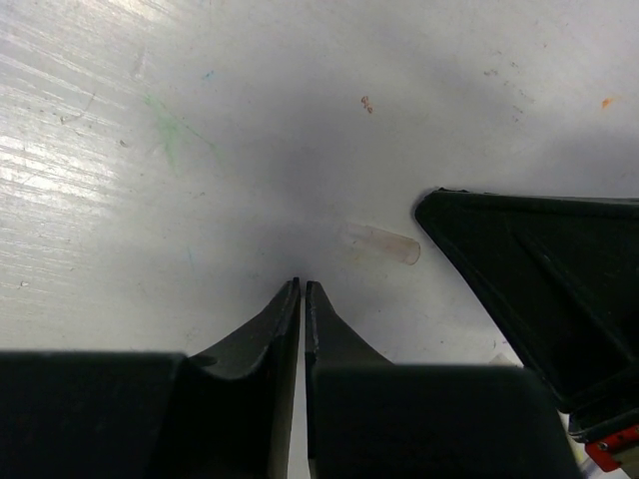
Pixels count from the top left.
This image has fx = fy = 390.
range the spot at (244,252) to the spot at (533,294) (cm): 9.8
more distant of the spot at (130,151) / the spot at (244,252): spot at (244,252)
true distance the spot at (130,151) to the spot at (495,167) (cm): 13.4
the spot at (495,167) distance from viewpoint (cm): 15.7
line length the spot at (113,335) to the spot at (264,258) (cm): 6.0
